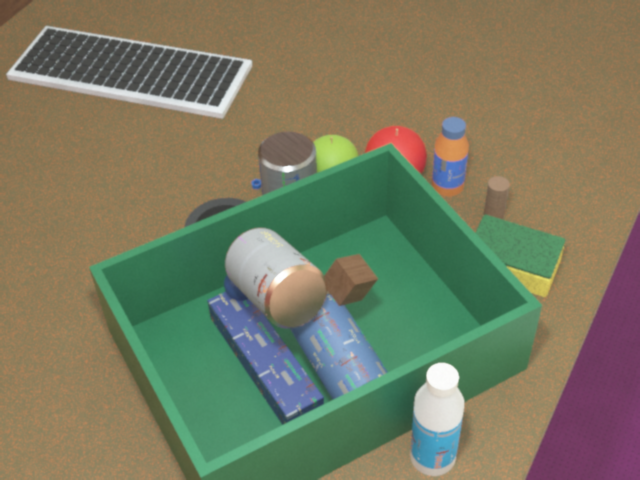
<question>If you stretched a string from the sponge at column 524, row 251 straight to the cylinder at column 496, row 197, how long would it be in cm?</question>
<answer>Roughly 8.8 centimeters</answer>
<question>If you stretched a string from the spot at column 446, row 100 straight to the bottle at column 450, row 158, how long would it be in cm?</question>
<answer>Roughly 21.4 centimeters</answer>
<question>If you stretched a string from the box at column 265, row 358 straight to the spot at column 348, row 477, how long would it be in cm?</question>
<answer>Roughly 16.1 centimeters</answer>
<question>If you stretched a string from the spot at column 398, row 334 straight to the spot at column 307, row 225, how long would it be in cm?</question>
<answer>Roughly 18.1 centimeters</answer>
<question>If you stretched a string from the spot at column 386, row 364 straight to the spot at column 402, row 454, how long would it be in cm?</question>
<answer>Roughly 11.6 centimeters</answer>
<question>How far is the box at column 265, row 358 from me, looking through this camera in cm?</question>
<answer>Roughly 107.3 centimeters</answer>
